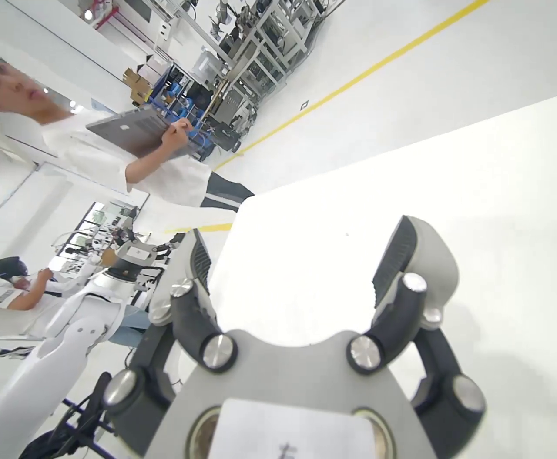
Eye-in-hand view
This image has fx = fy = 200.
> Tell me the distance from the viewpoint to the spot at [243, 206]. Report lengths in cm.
78.3 centimetres
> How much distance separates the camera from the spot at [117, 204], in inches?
213.5 inches
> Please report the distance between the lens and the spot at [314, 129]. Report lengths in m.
2.057 metres
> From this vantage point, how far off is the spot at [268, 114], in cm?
332.7 centimetres
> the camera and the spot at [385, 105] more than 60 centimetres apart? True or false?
true
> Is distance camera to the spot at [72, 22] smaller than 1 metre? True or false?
false
